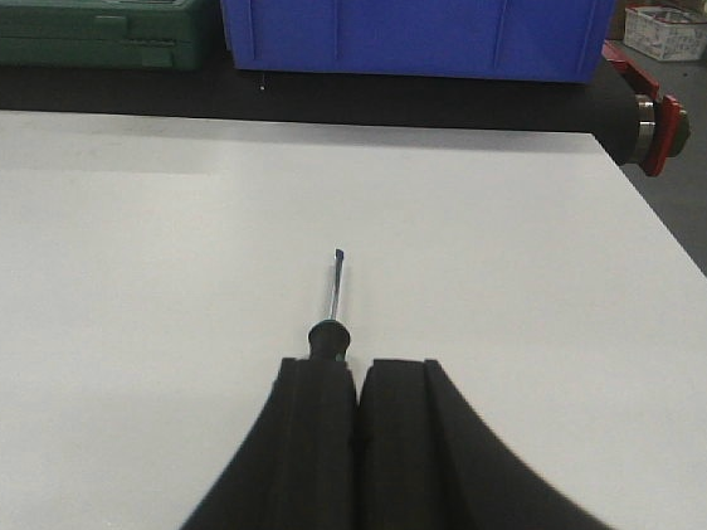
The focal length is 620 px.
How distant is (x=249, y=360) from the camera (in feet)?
1.300

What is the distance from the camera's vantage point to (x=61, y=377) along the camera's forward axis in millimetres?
382

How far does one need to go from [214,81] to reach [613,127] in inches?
18.87

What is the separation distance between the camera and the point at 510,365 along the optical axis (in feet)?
1.312

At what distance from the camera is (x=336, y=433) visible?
89 millimetres

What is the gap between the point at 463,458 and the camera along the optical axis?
8.2 cm

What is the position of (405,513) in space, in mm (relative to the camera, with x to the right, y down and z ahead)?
(6, 30, 78)

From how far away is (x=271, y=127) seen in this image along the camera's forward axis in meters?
0.717

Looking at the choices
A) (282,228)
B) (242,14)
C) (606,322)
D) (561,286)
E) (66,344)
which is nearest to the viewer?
(66,344)

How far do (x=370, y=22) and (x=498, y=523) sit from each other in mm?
716

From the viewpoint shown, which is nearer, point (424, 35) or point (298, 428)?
point (298, 428)

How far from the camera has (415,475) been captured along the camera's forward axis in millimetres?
84

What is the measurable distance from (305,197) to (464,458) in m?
0.510

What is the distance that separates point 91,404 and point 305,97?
18.86 inches

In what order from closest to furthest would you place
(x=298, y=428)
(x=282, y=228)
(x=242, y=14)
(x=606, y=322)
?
(x=298, y=428) → (x=606, y=322) → (x=282, y=228) → (x=242, y=14)

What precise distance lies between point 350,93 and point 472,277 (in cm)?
35.7

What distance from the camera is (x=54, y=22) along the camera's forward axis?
2.352ft

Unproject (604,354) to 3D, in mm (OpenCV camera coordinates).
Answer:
(164, 58, 411)

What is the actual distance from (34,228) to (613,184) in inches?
21.06

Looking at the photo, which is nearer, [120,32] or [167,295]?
[167,295]

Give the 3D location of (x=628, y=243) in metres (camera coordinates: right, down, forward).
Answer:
(0.233, -0.018, 0.527)

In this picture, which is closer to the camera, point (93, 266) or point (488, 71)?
point (93, 266)

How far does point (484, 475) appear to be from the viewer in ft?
0.259
